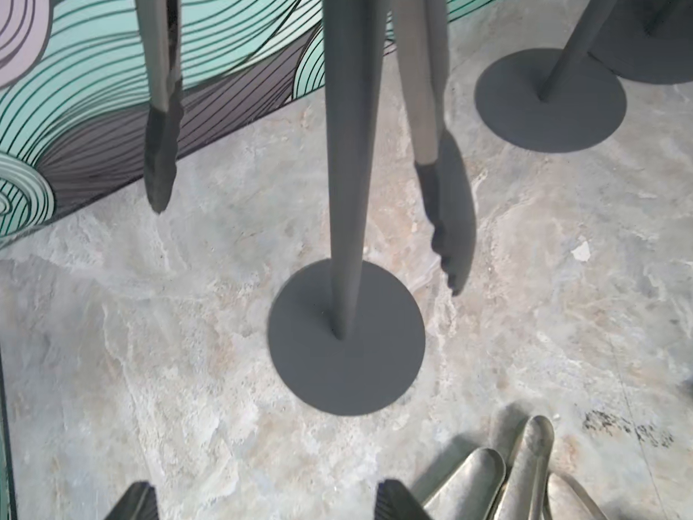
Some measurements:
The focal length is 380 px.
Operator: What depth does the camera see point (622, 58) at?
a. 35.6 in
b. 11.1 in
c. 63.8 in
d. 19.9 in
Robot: d
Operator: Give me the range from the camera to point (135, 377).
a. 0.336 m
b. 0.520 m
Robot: a
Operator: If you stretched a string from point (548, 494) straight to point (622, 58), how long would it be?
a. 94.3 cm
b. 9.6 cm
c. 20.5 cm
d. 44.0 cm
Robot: d
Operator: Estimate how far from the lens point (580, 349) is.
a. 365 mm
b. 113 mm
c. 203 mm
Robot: a
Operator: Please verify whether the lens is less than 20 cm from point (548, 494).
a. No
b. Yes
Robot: a
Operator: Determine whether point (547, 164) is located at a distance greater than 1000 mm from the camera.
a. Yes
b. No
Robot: b
